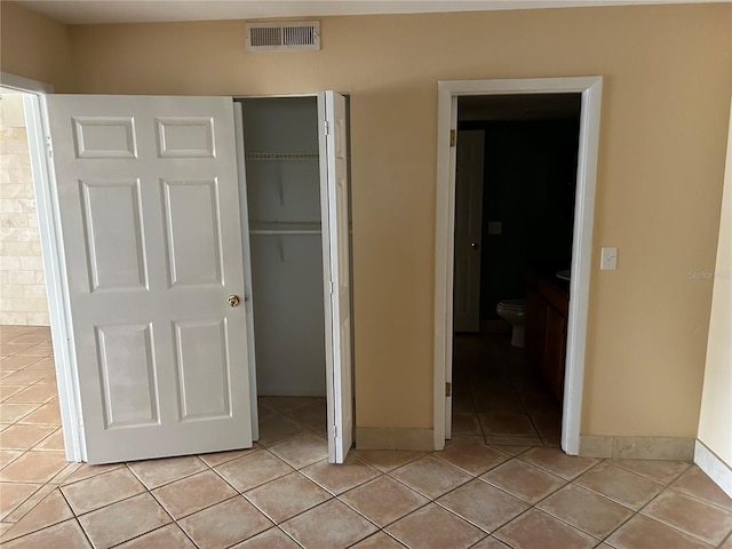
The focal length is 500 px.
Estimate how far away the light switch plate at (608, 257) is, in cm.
260.4
